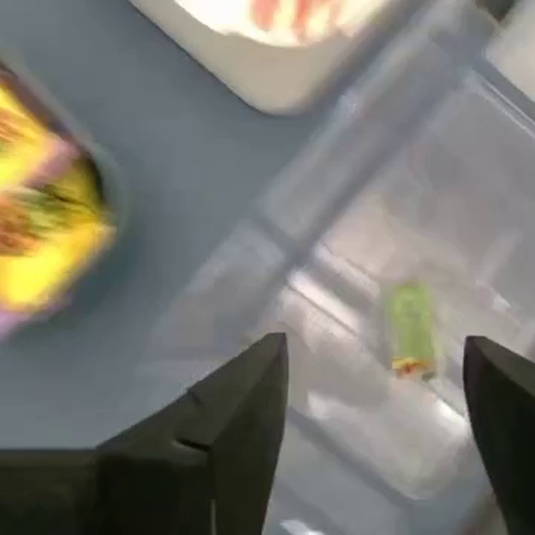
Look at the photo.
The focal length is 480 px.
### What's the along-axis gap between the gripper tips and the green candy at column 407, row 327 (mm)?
For the fingertips to be even with the green candy at column 407, row 327, the arm must advance 123 mm.

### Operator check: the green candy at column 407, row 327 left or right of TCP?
For alignment with the green candy at column 407, row 327, the direction of travel is right.

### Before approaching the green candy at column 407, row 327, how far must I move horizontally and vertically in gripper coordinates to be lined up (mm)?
In the gripper frame, pointing the fingers straight at the green candy at column 407, row 327 calls for a shift of 25 mm right and 57 mm down.

